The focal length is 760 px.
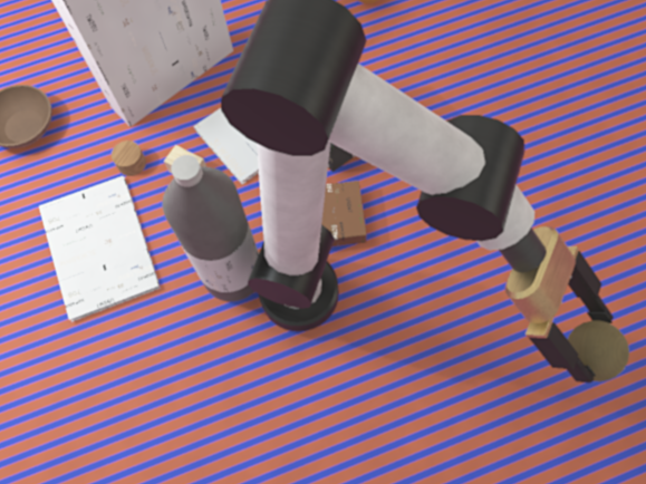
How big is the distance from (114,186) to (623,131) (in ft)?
2.545

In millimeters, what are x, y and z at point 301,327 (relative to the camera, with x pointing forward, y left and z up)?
(1026, 29, -115)

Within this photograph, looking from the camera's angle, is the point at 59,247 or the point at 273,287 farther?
the point at 59,247

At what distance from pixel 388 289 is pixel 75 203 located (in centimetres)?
48.3

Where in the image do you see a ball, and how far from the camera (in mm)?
[600,348], 846 mm

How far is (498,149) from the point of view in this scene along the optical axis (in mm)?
697

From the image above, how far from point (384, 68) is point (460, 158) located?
58.8 cm

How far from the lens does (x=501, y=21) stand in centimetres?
123.8

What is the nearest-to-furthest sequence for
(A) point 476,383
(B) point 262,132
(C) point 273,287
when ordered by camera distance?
1. (B) point 262,132
2. (C) point 273,287
3. (A) point 476,383

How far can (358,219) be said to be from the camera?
107.9cm

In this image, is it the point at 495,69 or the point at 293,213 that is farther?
the point at 495,69

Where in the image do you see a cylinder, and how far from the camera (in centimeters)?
(128, 158), 113.5 centimeters

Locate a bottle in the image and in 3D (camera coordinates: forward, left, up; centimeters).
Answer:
[211,228], at (85.4, 12.6, 1.6)

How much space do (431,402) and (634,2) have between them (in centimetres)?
75.1

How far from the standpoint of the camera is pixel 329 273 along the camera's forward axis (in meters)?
1.042

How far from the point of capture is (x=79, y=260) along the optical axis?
3.596 feet

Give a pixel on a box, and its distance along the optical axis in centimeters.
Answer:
(141, 28), 105.6 centimeters

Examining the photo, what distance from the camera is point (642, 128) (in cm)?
114.5

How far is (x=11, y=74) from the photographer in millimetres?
1247

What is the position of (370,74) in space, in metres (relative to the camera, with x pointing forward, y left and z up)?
(0.597, -0.038, 0.133)

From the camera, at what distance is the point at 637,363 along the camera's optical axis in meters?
1.005
